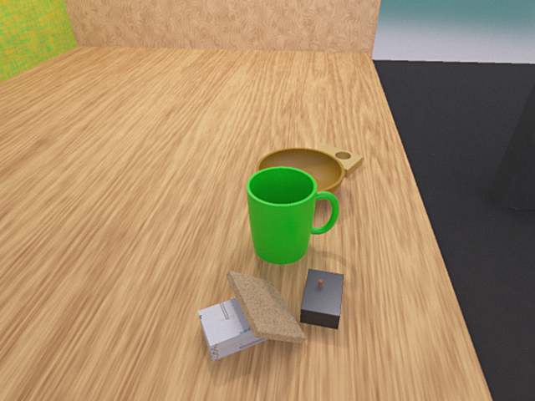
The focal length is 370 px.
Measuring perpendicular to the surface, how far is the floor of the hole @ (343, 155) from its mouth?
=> ~12 millimetres
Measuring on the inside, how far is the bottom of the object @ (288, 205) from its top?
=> ~98 millimetres
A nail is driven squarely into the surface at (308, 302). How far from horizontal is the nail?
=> ~90°
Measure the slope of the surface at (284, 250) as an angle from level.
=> ~85°
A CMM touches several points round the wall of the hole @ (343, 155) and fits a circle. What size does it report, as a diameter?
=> ~30 millimetres
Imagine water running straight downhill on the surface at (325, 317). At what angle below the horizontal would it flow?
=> ~88°
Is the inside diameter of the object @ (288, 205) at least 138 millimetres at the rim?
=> nope
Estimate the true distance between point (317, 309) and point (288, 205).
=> ~120 millimetres
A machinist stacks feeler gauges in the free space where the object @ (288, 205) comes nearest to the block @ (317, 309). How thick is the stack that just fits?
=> ~34 millimetres
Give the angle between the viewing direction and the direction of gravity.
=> ~54°
